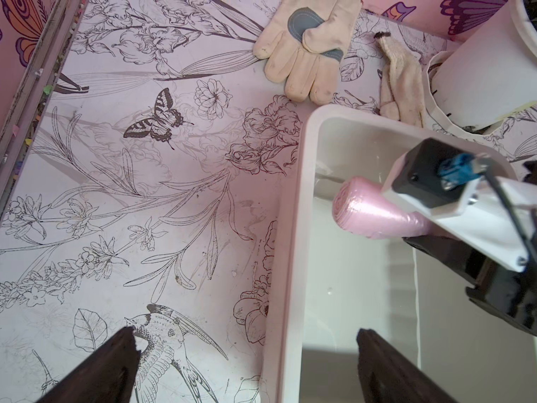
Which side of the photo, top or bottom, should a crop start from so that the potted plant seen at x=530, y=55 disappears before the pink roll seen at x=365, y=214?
top

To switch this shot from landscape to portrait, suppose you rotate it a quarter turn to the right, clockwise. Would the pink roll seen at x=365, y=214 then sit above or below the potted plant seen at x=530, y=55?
above

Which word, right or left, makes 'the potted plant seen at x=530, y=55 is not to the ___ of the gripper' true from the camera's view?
left

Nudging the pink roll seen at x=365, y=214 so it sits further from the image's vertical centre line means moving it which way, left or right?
right

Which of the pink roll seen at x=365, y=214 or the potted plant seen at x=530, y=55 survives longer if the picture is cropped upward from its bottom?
the potted plant

